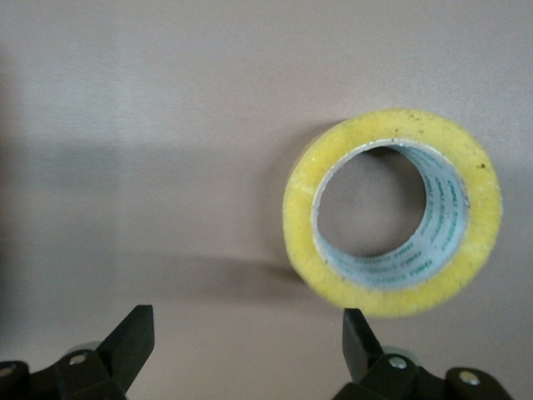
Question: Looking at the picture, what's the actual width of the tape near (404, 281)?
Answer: Close to 110 mm.

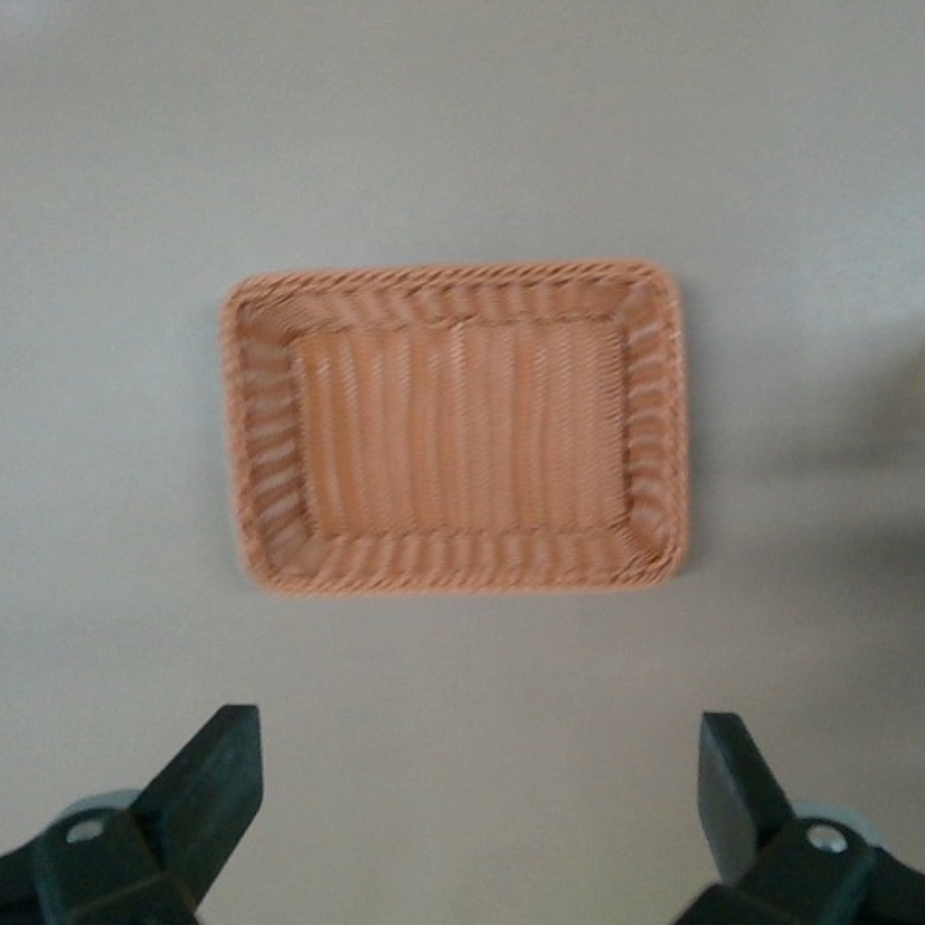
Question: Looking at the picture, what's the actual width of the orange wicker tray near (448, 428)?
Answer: Close to 242 mm.

